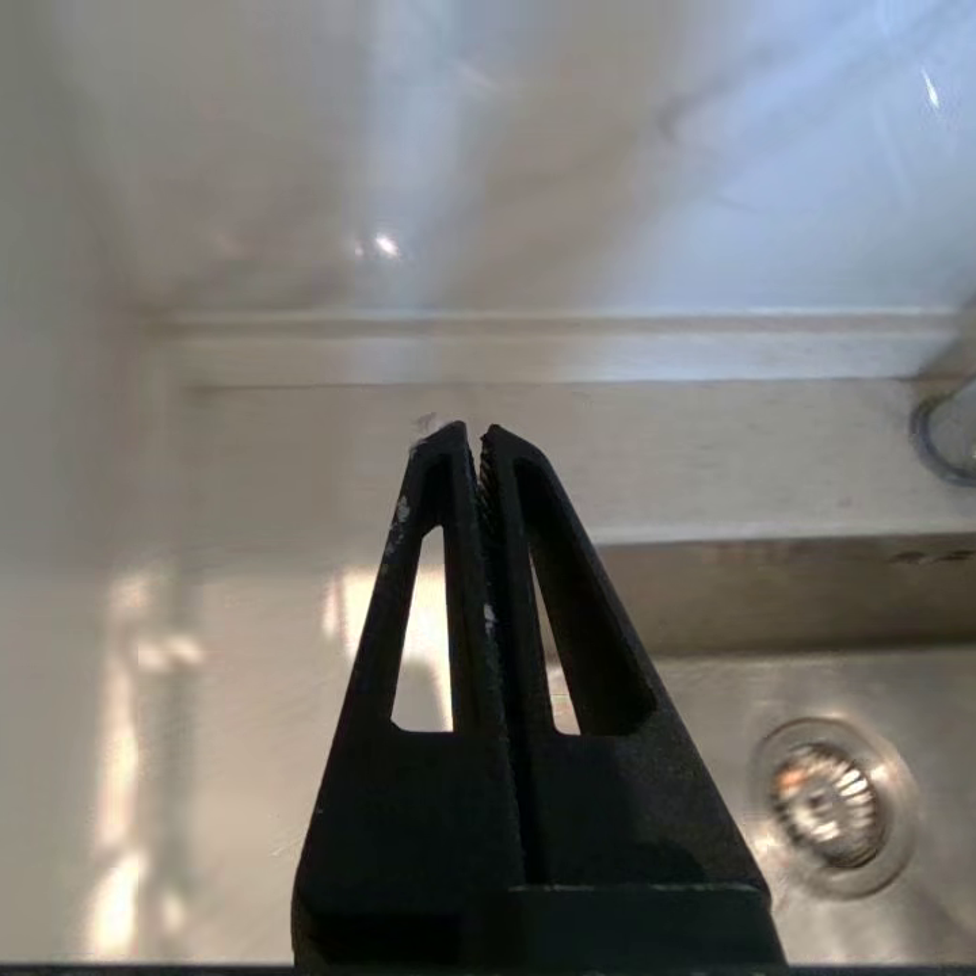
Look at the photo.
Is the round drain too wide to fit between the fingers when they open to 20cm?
no
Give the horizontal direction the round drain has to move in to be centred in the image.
left
